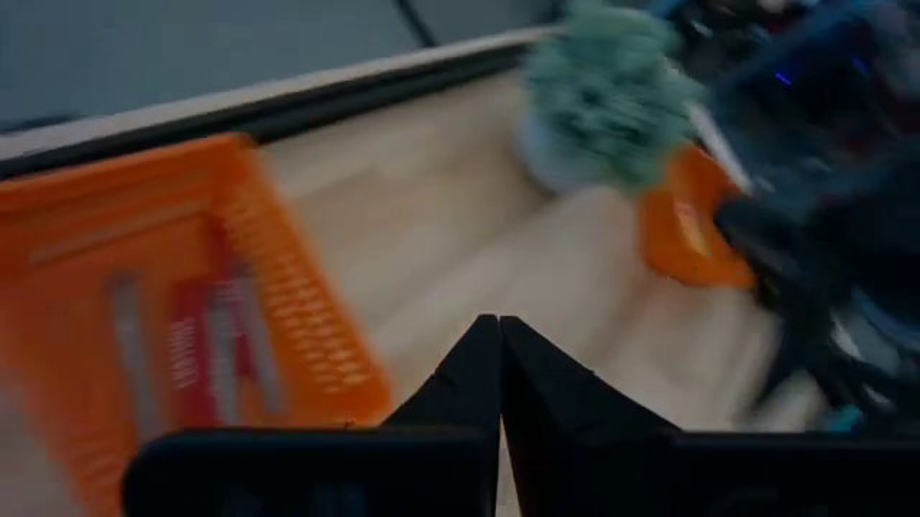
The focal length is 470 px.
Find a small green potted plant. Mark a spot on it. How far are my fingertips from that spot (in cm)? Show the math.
Where the fingertips would meet: pixel (506, 344), depth ≈ 11.0 cm
Small green potted plant: pixel (605, 124), depth ≈ 33.6 cm
Ahead = object depth - fingertip depth = 33.6 - 11.0 = 22.6 cm
Right of the fingertips ≈ 9.3 cm
Down from the fingertips ≈ -12.0 cm
Straight-line distance = √(ahead² + right² + down²) = √(22.6² + 9.3² + (-12.0)²) = 27.2 cm
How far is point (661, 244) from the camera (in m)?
0.467
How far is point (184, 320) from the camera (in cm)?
22.7
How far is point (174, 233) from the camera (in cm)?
24.1
